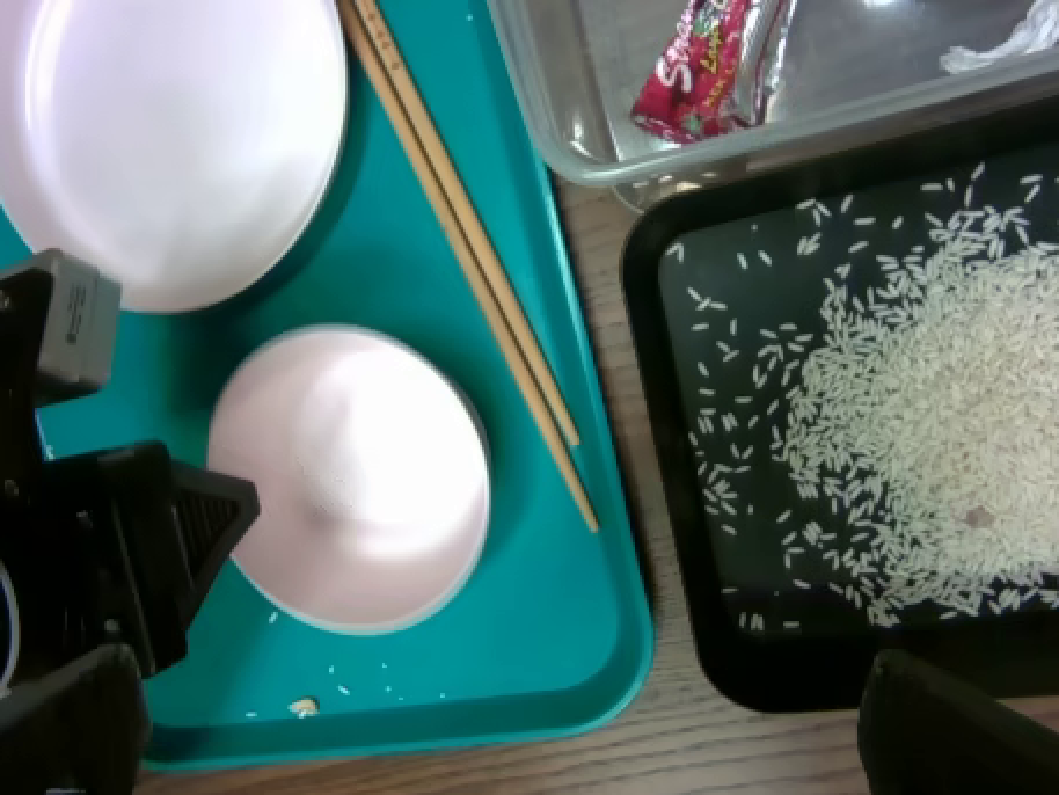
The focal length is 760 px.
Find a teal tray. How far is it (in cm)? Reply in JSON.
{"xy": [522, 668], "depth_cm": 33.1}
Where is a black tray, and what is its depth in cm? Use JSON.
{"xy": [1027, 652], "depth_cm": 26.9}
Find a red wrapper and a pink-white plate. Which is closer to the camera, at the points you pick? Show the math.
Red wrapper: pixel (703, 91), depth ≈ 26.1 cm
Pink-white plate: pixel (344, 425), depth ≈ 33.2 cm
Compare the depths: 26.1 < 33.2
Closer: red wrapper
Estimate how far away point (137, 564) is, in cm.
21.5
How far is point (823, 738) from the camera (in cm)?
30.0
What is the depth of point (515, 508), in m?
0.319
